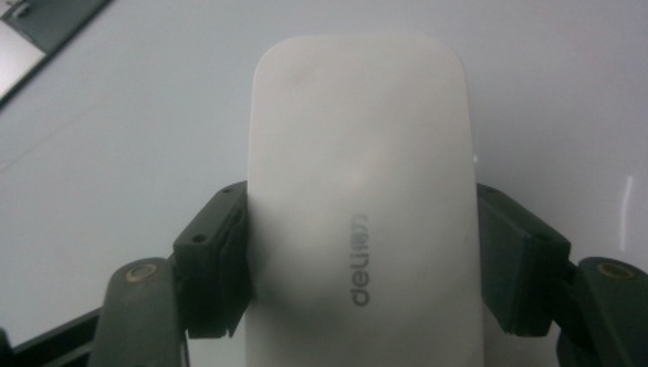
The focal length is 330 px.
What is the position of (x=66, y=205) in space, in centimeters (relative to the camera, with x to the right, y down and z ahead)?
(-9.7, 0.8, 12.4)

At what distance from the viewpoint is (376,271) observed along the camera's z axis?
85 millimetres

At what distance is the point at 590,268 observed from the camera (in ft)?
0.209

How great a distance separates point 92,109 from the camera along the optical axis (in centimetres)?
12.9

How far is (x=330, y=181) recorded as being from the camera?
89 millimetres

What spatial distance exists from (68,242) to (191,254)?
0.284ft

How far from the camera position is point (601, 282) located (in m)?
0.060

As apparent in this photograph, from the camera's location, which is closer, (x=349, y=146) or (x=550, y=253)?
(x=550, y=253)

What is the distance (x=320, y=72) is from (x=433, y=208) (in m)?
0.049

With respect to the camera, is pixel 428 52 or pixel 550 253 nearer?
pixel 550 253

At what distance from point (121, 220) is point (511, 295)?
0.128 metres

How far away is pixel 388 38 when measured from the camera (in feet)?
0.313

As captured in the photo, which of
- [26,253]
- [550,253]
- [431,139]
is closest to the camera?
[550,253]

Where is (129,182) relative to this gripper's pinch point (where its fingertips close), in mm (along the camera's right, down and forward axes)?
(-84, -8, 12)

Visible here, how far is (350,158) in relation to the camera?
90mm

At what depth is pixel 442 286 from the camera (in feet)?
0.277

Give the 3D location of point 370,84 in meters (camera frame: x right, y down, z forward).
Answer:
(0.013, -0.028, 0.093)

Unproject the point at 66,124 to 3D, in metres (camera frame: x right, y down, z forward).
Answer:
(-0.100, -0.023, 0.128)

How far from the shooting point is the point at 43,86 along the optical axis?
0.131m

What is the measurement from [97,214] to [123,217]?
10mm

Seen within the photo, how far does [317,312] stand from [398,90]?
6.4cm

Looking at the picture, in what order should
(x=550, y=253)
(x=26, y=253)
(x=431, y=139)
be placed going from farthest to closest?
(x=26, y=253) → (x=431, y=139) → (x=550, y=253)

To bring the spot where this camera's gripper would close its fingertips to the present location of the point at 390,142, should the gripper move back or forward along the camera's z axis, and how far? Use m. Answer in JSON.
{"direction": "back", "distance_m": 0.023}

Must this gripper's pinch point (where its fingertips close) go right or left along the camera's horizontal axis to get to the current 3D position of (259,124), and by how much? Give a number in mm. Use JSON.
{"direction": "left", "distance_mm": 28}

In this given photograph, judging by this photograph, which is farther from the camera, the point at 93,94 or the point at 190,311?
the point at 93,94

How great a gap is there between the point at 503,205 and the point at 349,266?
4.2 centimetres

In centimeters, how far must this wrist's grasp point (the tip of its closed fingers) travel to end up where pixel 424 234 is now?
3.2
